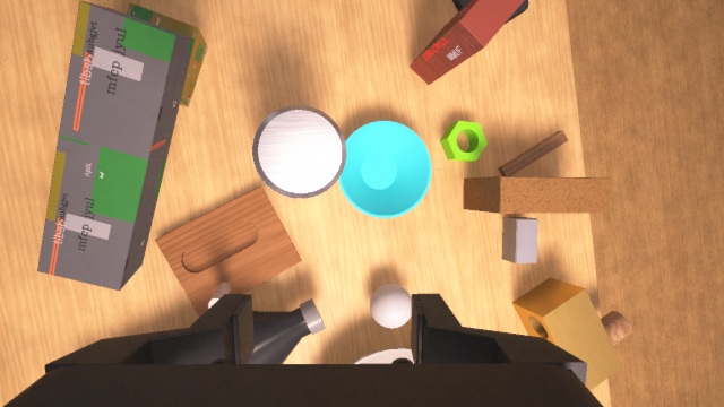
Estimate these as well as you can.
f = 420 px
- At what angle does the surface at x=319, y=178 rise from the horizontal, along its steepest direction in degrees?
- 0 deg
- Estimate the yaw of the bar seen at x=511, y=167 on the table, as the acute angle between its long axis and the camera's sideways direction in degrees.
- 30 deg
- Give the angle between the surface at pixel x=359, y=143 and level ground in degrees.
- 46 deg
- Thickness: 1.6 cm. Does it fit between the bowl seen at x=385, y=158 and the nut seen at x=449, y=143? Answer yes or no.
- yes
